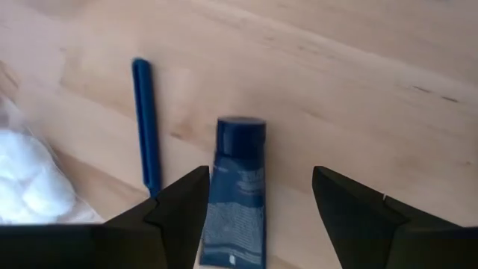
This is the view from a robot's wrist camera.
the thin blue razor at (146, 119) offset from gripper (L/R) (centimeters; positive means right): -7.3
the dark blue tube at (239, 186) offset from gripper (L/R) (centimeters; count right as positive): -1.1
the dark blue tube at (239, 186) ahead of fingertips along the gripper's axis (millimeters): 22
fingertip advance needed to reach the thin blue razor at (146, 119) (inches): 2.3
